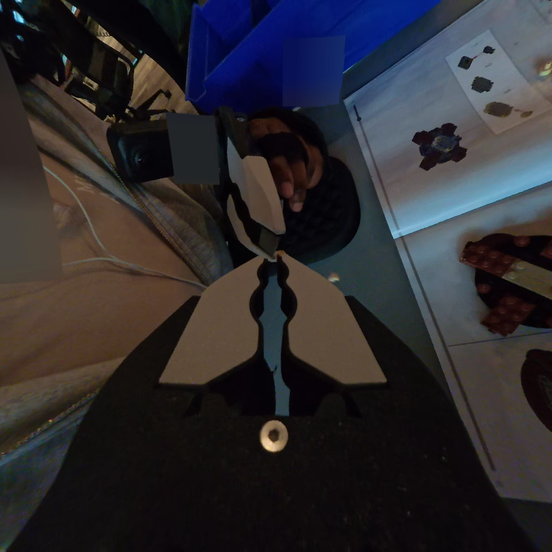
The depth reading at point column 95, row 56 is 185.7 cm.
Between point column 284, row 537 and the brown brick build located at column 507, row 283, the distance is 21.3 cm.
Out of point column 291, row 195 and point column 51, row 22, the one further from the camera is point column 51, row 22.
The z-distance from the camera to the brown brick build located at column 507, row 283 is 16.7 cm.
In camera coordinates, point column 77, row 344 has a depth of 15.9 cm.
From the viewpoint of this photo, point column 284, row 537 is 3.7 cm away.
